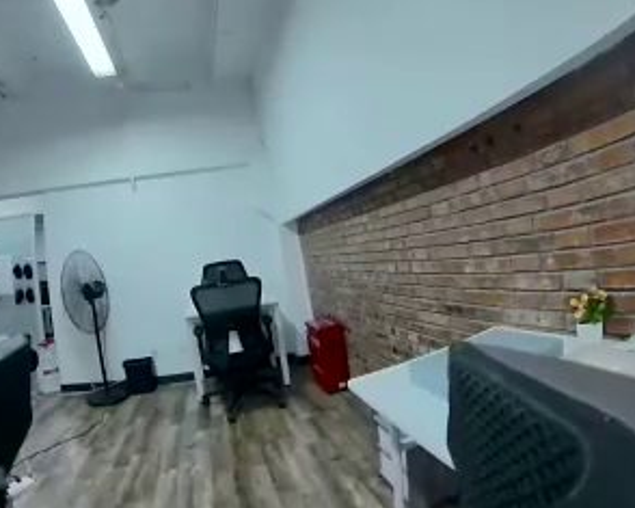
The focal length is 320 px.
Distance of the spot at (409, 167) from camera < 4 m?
yes
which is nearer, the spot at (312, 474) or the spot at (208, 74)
The spot at (312, 474), by the look of it.
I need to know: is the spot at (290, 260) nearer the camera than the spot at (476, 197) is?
no
